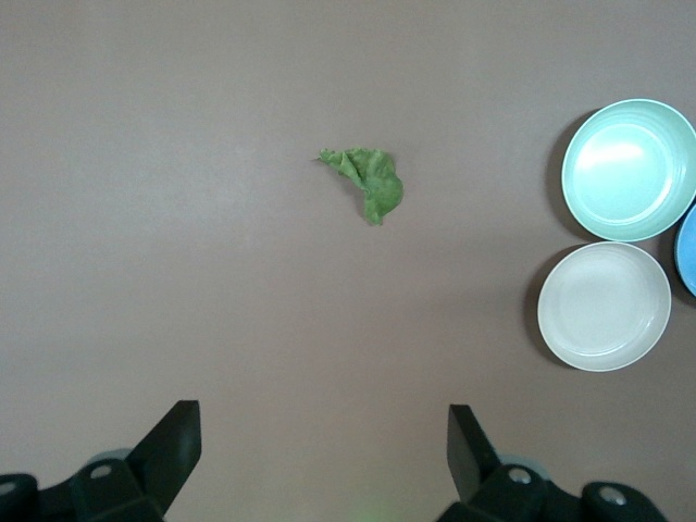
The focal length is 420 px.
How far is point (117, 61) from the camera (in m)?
0.593
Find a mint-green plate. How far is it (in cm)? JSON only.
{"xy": [629, 163], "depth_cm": 60.8}
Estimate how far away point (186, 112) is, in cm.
60.3
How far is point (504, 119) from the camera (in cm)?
60.4
